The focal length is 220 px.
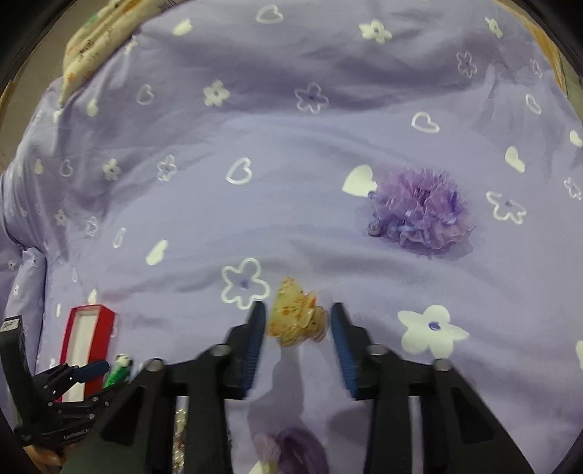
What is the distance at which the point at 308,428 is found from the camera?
104 millimetres

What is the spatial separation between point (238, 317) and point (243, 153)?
0.20 metres

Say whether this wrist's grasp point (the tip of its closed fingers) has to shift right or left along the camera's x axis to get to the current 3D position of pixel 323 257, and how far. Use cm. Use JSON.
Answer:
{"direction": "right", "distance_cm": 1.9}

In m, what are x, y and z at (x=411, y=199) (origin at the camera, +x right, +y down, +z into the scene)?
(0.081, -0.035, 0.140)

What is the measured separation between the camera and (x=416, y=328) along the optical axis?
0.11 meters

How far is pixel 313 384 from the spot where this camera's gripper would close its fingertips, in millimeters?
48

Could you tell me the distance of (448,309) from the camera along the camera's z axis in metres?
0.11

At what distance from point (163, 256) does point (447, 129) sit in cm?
38.4

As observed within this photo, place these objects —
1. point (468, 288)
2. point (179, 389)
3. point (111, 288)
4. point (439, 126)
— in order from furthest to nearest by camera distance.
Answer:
point (111, 288)
point (439, 126)
point (468, 288)
point (179, 389)

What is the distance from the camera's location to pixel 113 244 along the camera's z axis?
0.969 feet

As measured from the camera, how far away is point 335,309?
0.11m

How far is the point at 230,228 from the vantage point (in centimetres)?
21.8

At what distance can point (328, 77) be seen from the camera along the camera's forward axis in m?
0.22

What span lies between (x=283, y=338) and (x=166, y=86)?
39.6 cm

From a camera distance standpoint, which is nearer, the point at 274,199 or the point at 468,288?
the point at 468,288

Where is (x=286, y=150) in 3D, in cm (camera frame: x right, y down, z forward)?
(-1.2, -11.7, 24.6)

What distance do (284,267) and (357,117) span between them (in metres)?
0.21

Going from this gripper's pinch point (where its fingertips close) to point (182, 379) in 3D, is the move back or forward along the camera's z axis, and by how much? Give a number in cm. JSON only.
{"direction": "back", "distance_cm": 6.5}

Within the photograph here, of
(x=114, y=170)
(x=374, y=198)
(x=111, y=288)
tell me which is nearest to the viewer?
(x=374, y=198)

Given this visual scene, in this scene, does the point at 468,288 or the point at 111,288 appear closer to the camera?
the point at 468,288

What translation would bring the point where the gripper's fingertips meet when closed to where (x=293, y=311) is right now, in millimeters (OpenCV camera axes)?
(-3, 2, 8)

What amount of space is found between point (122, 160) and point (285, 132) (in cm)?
30.5

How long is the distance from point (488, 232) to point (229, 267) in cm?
22.3

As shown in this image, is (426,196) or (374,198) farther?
(374,198)

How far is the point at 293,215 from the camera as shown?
0.20 m

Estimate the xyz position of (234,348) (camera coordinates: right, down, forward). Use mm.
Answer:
(-26, 40, 84)

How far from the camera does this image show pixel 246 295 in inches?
6.88
